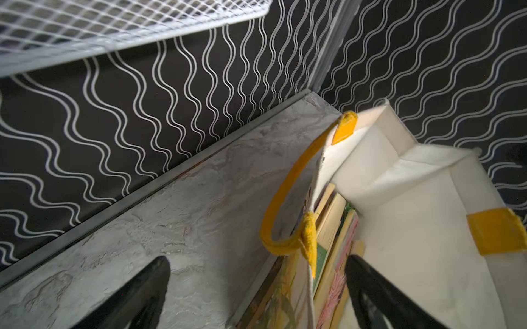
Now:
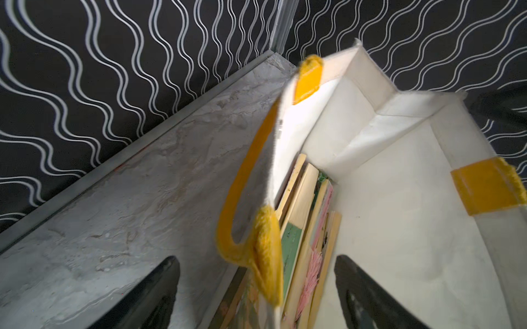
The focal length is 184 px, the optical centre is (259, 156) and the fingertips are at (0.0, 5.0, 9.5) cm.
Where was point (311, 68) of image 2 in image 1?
[348, 120]
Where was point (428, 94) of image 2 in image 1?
[445, 148]
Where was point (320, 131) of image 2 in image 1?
[349, 166]
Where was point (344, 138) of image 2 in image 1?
[372, 175]
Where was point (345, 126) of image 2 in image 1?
[372, 165]
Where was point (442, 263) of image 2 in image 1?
[455, 296]
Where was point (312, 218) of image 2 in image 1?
[337, 243]
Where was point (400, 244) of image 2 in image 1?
[420, 276]
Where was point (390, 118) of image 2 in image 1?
[413, 163]
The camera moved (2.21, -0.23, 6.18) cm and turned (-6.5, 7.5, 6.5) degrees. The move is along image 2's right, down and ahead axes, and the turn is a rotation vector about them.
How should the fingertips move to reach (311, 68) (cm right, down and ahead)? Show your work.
In image 1: (348, 120)
Lens distortion: small, but non-square pixels can throw off triangulation
Depth ≈ 16.0 cm
Right of the camera ≈ 4.5 cm
Down from the camera ≈ -7.1 cm
Offset = (right, down, depth) − fingertips = (4.5, -7.1, 16.0) − (0.0, 5.0, 9.5) = (4.5, -12.1, 6.5) cm
Is that point where the fingertips would close? no
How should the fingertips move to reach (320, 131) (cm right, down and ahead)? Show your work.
In image 1: (349, 166)
Lens distortion: small
Corrected for the turn = (349, 166) rotated by (6.5, -7.5, -6.5) degrees = (320, 137)
Shift in y = 137 − 131 = 6 px, too small to triangulate
Depth ≈ 29.5 cm
Right of the camera ≈ 9.7 cm
Down from the camera ≈ -3.6 cm
Offset = (right, down, depth) − fingertips = (9.7, -3.6, 29.5) − (0.0, 5.0, 9.5) = (9.7, -8.6, 20.0) cm
Is that point where the fingertips would close? no
